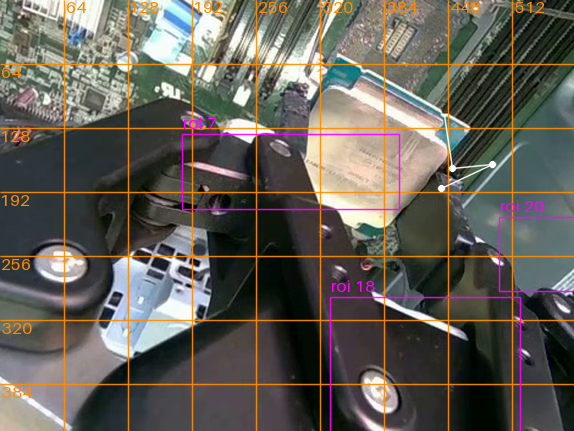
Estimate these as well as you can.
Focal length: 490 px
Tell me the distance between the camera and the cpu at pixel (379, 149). Roughly 14.8 cm.
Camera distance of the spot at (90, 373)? 6.7 cm from the camera.
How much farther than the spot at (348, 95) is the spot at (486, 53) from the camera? Something like 9.8 cm.
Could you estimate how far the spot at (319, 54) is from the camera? It's 25.0 cm away.
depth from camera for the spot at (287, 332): Somewhere near 7.4 cm.
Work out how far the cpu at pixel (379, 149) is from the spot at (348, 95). Roughly 2.0 cm in a straight line.
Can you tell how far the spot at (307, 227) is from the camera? Roughly 8.6 cm from the viewpoint.
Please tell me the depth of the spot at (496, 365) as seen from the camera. Estimated at 7.9 cm.
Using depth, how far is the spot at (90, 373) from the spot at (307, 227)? The distance is about 4.0 cm.
